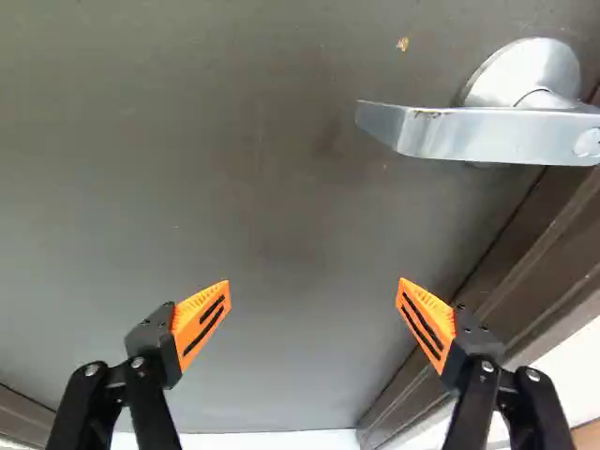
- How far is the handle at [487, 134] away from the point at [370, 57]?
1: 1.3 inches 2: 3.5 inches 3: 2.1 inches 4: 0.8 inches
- 2
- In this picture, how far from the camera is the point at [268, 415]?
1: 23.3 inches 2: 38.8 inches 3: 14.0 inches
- 1
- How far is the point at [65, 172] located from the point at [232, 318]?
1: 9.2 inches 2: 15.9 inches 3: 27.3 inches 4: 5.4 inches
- 1
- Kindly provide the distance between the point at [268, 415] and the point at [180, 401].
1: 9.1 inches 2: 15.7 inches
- 1
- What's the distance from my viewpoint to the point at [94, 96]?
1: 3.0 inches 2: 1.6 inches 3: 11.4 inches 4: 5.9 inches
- 4
